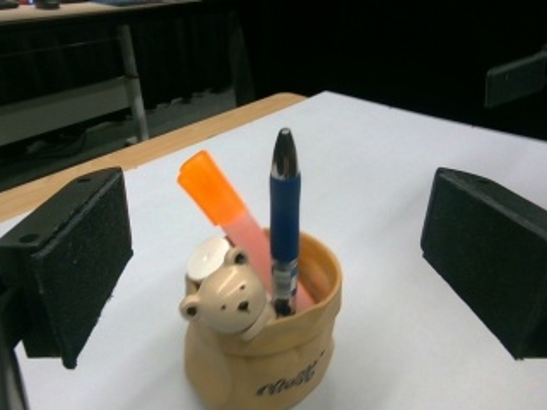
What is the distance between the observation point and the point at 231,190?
0.605 ft

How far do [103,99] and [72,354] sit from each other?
6.192 feet

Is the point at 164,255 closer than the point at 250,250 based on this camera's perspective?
No

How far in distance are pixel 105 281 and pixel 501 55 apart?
0.927 metres

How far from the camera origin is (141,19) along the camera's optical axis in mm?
1149

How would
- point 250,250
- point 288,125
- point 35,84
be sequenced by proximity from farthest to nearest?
1. point 35,84
2. point 288,125
3. point 250,250

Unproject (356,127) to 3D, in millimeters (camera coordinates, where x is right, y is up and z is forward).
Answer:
(119, 113, 548)

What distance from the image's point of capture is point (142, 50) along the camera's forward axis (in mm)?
2174

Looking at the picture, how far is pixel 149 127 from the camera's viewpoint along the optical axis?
2.179m

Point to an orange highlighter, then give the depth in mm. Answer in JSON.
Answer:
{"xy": [228, 205], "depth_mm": 181}

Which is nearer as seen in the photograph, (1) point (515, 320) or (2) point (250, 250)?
(1) point (515, 320)

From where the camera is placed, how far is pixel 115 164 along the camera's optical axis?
473 mm

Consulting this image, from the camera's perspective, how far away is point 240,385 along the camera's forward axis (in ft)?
0.574

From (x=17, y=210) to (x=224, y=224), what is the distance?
1.055 ft

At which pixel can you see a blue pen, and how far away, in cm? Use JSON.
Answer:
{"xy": [284, 222], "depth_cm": 13.9}

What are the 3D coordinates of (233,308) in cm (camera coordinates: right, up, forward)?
(-1.5, -3.9, 14.1)

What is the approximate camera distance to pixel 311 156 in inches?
18.34

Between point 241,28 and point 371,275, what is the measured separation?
1395mm

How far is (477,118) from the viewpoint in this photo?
0.866 m
